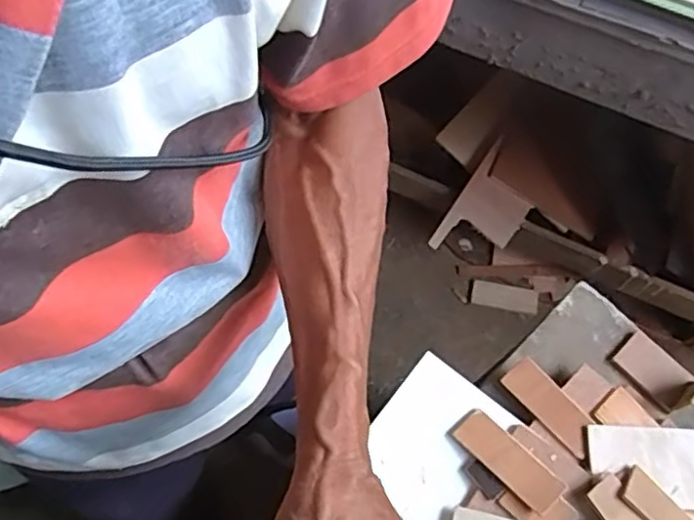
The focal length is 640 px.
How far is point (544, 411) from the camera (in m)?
0.67
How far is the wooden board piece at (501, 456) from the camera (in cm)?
63.7
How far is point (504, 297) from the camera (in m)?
1.36
